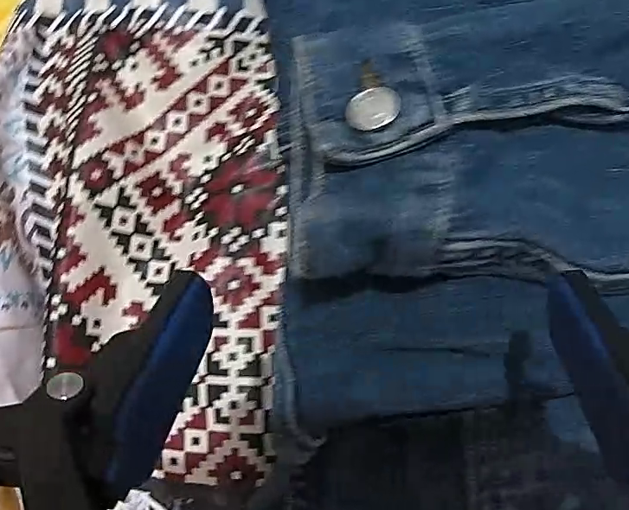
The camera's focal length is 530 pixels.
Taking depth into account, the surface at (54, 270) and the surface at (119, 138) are 2.7in apart.
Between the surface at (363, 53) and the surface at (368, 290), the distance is 3.4in.
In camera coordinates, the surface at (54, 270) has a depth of 8.4in.
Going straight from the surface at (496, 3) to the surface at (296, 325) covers 5.9in.
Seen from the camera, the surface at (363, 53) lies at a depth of 7.3in.
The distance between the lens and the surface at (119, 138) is 9.2in.
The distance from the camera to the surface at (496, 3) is 7.5in.
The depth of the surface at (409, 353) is 6.8in.
